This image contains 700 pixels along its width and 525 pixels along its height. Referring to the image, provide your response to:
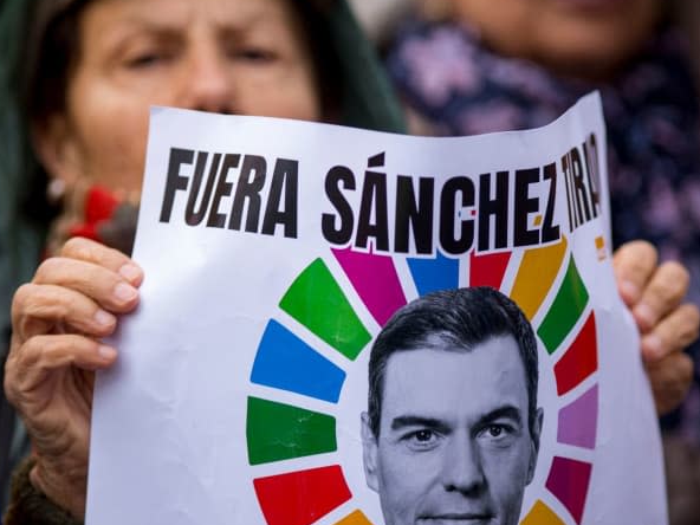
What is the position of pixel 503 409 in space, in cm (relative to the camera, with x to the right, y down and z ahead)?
(14, 13, 264)

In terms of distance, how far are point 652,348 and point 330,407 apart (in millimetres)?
534

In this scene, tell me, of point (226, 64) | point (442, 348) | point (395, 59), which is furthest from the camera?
point (395, 59)

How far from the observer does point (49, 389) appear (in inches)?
113

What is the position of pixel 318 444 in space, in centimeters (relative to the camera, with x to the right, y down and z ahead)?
(-3, 16, 263)

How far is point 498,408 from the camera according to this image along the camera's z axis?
104 inches

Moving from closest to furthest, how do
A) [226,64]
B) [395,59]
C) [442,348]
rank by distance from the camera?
[442,348]
[226,64]
[395,59]

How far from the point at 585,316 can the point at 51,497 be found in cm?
59

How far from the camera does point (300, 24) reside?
12.6 ft

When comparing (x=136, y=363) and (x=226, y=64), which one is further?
(x=226, y=64)

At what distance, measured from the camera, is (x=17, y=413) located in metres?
3.29

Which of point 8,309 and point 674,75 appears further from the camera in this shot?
point 674,75

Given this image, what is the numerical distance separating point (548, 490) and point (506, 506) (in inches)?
3.0

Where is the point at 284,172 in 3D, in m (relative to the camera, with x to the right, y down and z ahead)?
(-0.06, -0.08, 2.71)

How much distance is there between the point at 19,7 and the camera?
390cm

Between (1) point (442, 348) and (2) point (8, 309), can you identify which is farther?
(2) point (8, 309)

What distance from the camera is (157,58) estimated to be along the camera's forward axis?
3645mm

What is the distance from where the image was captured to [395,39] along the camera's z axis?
18.8 feet

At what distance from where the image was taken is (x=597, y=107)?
3026 mm

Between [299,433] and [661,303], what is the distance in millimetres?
627

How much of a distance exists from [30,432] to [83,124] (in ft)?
2.97

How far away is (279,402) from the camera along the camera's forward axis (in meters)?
2.64

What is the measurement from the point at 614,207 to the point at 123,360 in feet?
9.37
